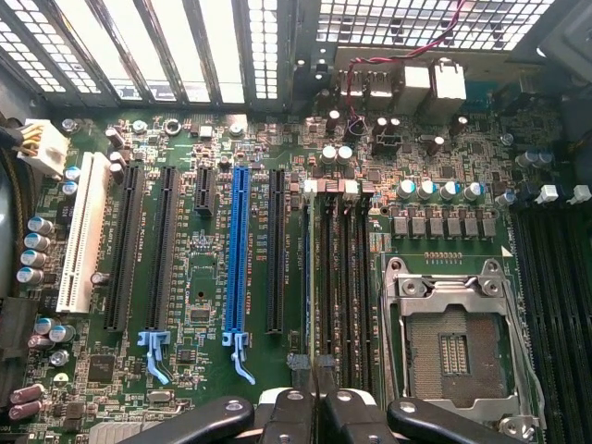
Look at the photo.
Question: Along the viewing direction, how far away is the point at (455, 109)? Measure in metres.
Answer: About 0.216 m

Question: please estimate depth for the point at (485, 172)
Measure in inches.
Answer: About 8.9 in

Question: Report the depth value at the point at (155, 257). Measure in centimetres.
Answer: About 19.6 cm

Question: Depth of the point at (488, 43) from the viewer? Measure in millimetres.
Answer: About 199 mm

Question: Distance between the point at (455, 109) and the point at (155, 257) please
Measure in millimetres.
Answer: About 192 mm

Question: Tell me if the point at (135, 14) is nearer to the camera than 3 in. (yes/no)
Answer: No

